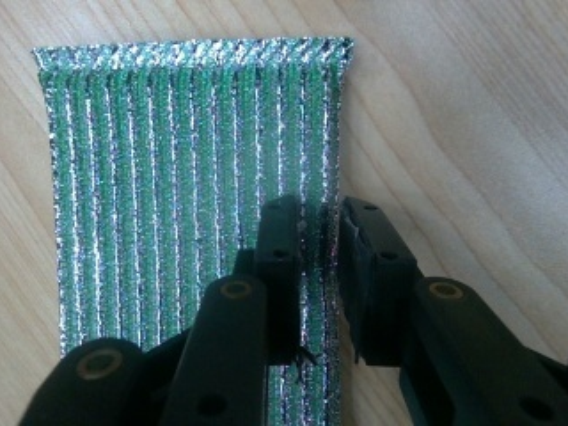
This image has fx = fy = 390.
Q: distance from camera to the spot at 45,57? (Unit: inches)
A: Depth: 4.2 in.
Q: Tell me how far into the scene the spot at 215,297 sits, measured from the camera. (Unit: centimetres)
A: Maybe 6.9 cm.
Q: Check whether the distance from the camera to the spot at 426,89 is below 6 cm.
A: no
